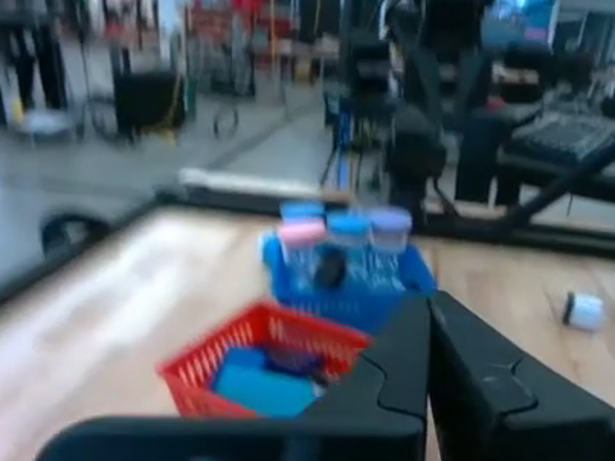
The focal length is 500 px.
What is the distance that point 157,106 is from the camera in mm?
4290

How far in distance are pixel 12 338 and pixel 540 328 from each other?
496 mm

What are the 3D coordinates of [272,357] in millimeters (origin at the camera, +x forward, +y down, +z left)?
(383, 96, 25)

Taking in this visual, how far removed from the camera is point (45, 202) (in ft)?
9.921

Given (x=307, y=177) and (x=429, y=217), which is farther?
(x=307, y=177)

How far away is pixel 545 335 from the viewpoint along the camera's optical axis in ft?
1.571

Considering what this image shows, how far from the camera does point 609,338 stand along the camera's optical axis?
1.553ft

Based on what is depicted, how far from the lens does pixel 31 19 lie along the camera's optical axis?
12.581 feet

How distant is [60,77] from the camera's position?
164.33 inches

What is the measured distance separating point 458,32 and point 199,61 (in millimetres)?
4796

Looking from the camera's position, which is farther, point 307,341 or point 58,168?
point 58,168

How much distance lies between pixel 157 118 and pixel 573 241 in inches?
161.71

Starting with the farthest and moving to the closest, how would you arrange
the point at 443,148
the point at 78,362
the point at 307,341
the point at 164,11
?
the point at 164,11, the point at 443,148, the point at 78,362, the point at 307,341

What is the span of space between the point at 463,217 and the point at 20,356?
56.6 centimetres

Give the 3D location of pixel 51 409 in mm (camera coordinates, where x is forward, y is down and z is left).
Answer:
(388, 130, 183)

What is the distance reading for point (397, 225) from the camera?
473mm

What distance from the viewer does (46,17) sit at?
12.717ft

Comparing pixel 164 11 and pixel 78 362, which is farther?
pixel 164 11

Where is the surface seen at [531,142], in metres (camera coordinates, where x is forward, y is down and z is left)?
(0.923, -0.174, -0.445)

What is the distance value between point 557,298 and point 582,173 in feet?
0.672

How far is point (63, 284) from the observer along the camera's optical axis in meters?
0.553

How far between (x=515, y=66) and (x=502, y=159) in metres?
0.556

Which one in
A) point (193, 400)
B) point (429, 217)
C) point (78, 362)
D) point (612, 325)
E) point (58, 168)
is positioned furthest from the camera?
point (58, 168)
